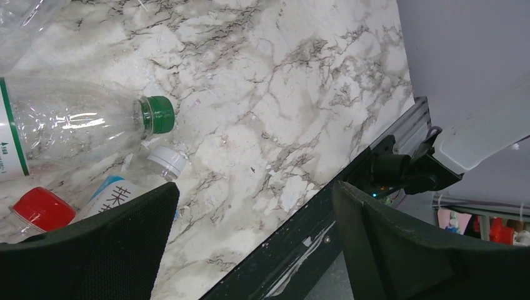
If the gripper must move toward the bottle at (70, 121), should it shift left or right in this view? left
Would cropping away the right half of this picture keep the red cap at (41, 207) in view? yes
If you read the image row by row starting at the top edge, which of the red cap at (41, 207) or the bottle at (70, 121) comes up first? the bottle
